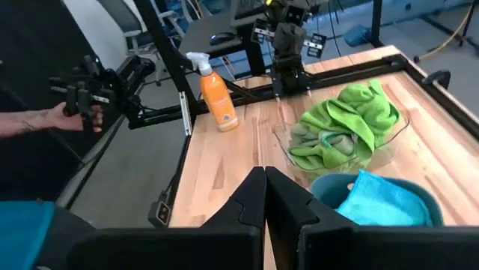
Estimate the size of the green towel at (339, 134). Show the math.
Actual size ≈ 23.5 cm
Opposite edges: (294, 160), (391, 105)
Size in the image = √((391 − 294)² + (160 − 105)²) = 112 px
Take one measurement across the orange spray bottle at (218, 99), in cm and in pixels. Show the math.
Actual size ≈ 25.4 cm
Opposite edges: (195, 52), (232, 127)
Size in the image = √((232 − 195)² + (127 − 52)²) = 84 px
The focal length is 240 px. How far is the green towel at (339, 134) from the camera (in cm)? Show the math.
Distance = focal length × actual size / size in the image = 240 × 23.5 / 112 = 50.4 cm
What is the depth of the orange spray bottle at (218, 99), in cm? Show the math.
Distance = focal length × actual size / size in the image = 240 × 25.4 / 84 = 72.6 cm
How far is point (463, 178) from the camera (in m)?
0.48
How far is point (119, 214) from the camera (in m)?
1.78
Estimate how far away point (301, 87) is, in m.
0.84
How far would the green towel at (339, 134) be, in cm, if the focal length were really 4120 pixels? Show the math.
Distance = focal length × actual size / size in the image = 4120 × 23.5 / 112 = 864.5 cm
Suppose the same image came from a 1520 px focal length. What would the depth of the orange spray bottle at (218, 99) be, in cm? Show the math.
Distance = focal length × actual size / size in the image = 1520 × 25.4 / 84 = 459.6 cm
